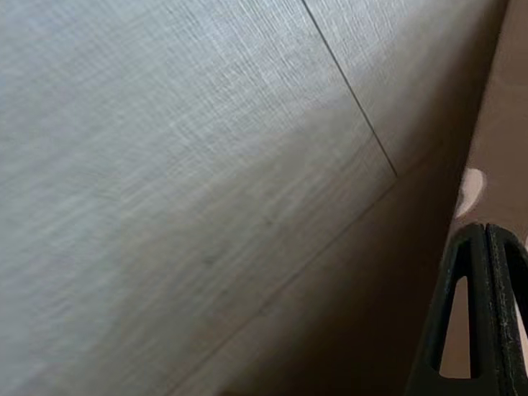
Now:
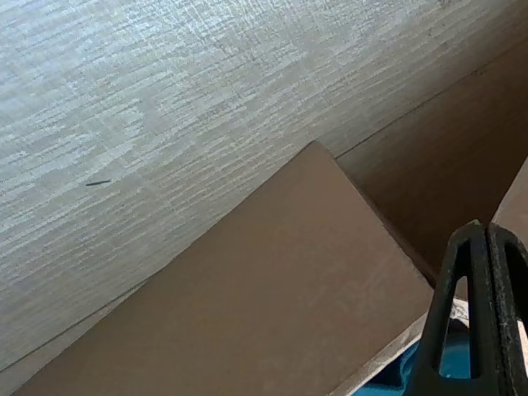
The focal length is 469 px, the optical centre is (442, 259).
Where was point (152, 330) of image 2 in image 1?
out of view
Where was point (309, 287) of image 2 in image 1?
out of view
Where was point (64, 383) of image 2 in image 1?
out of view
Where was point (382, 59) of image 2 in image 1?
[168, 323]
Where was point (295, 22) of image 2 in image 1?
[41, 333]
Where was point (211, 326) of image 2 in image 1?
out of view
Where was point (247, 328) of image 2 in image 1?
out of view
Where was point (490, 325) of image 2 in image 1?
on the gripper
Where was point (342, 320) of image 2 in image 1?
out of view
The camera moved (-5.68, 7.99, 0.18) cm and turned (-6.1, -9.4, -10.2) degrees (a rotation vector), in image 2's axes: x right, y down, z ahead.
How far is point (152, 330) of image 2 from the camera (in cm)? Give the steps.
Match in image 1: out of view, so can't triangulate
Estimated depth ≈ 19.9 cm
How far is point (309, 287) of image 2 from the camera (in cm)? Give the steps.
Match in image 1: out of view, so can't triangulate
Estimated depth ≈ 18.4 cm
